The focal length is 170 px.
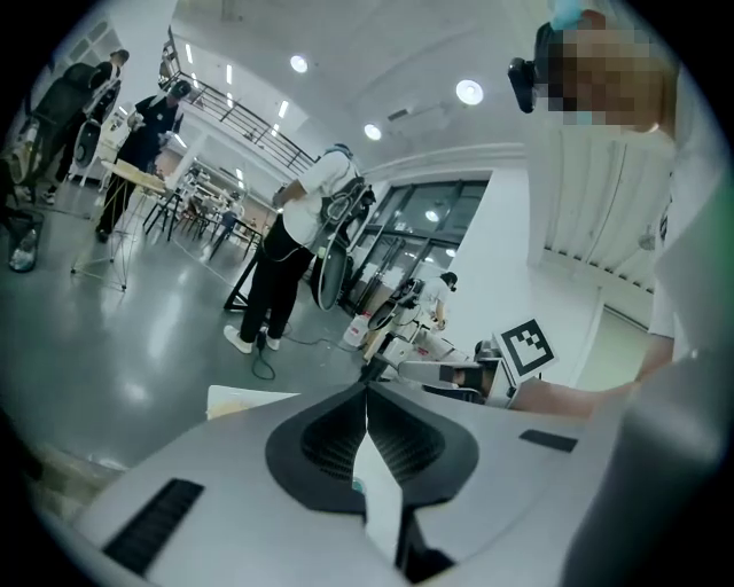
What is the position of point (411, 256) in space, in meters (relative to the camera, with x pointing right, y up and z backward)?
(1.039, 0.882, -3.926)

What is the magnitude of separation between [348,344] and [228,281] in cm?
178.2

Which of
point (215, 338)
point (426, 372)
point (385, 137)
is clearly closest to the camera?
point (426, 372)

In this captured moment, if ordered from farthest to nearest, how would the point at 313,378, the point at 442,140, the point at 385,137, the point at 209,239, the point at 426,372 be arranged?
the point at 385,137
the point at 442,140
the point at 209,239
the point at 313,378
the point at 426,372

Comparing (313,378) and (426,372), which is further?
(313,378)

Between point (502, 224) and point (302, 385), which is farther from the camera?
point (502, 224)

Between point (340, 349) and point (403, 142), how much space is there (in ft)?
19.10

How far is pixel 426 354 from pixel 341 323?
5.399ft

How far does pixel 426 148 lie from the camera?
400.0 cm

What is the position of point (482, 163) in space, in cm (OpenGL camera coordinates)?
(272.9, 309.1, -306.1)

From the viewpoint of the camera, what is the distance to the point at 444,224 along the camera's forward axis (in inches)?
146.08

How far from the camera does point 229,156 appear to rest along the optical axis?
369.2 cm

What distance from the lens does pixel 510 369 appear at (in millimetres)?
142

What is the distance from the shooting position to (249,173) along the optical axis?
4.56 metres

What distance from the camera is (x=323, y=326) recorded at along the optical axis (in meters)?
2.55

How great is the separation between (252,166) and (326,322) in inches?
221.73

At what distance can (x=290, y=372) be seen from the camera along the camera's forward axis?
1151 mm

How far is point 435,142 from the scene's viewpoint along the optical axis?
3.66 metres

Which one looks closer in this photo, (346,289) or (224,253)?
(224,253)

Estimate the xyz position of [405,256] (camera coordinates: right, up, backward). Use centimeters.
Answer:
(93.4, 90.9, -406.2)

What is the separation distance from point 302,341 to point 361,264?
3470 mm

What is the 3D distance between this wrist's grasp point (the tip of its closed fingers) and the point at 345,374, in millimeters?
1653

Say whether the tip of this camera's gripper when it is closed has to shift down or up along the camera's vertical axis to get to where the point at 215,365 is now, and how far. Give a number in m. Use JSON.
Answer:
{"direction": "down", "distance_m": 0.349}

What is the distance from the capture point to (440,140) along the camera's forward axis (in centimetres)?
350.1

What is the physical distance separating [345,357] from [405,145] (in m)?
5.88

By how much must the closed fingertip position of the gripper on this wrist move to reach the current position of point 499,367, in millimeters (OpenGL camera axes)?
(136, -27, -43)

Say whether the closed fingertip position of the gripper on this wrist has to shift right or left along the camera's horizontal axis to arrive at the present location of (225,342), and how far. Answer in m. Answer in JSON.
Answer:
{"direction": "left", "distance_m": 0.969}
